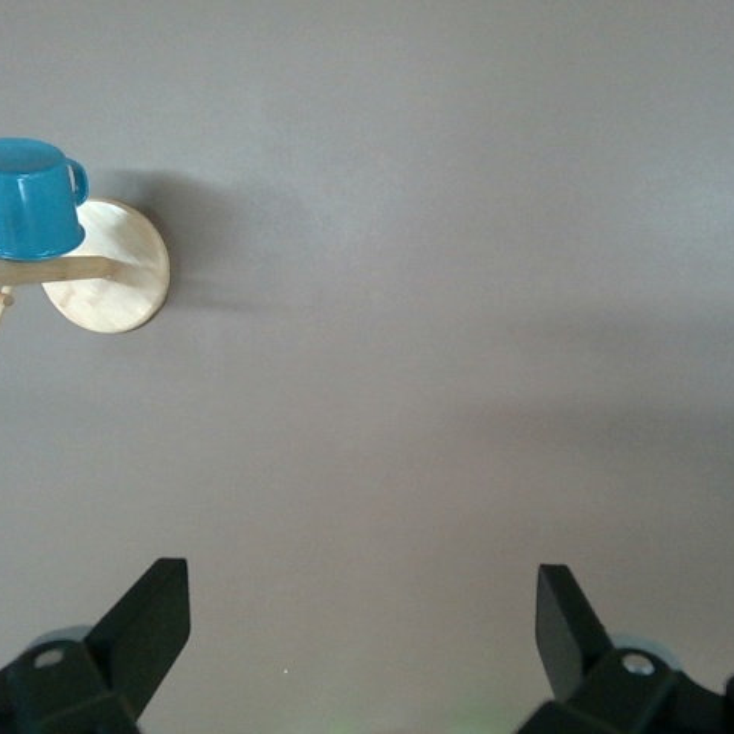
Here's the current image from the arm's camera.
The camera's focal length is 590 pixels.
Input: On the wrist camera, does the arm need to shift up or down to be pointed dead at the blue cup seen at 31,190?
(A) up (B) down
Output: A
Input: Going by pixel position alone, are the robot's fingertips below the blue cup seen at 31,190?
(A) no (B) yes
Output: B
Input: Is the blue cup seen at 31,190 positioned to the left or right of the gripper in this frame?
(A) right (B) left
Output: B
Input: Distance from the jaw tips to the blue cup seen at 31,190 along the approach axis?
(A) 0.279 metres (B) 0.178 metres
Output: A
